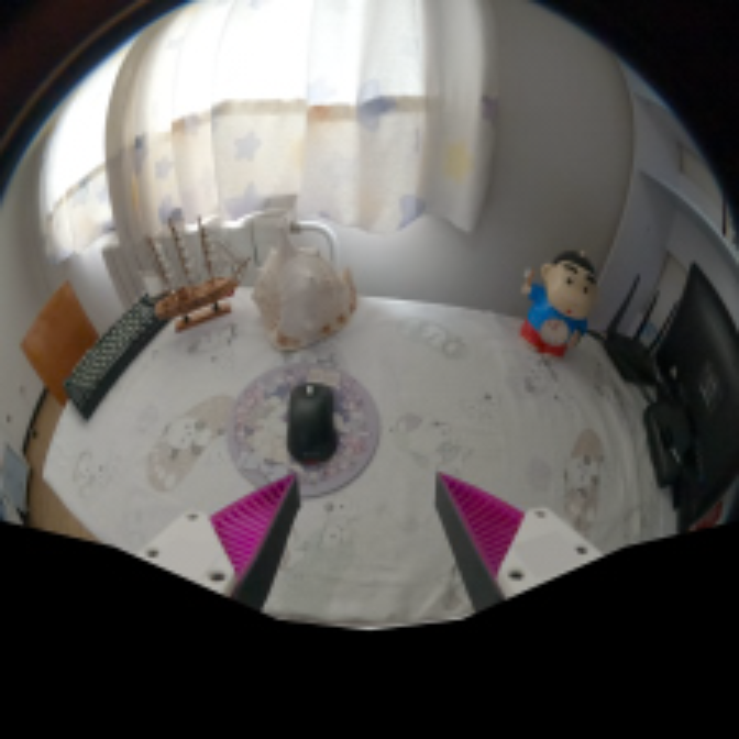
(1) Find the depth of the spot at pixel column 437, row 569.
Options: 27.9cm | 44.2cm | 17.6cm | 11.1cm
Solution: 27.9cm
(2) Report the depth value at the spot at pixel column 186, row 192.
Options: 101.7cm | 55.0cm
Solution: 55.0cm
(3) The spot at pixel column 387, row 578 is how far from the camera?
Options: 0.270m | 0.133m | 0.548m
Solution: 0.270m
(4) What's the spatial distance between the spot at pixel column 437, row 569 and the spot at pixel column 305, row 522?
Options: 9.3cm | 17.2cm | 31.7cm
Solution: 17.2cm
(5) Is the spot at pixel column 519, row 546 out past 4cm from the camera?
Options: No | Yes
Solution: Yes
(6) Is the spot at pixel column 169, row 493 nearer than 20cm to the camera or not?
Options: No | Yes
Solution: No
